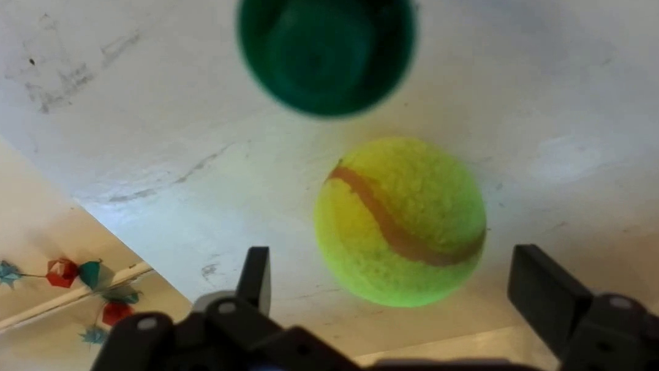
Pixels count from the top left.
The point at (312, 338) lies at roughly 9.3 cm from the camera.
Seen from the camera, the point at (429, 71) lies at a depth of 16.1 cm.
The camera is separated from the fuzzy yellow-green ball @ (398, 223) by 14.0 cm.
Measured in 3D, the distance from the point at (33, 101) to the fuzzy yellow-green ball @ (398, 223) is 16.5 cm.
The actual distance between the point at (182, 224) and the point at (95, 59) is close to 8.9 cm.
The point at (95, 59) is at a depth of 17.3 cm.
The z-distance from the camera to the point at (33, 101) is 19.0 cm.
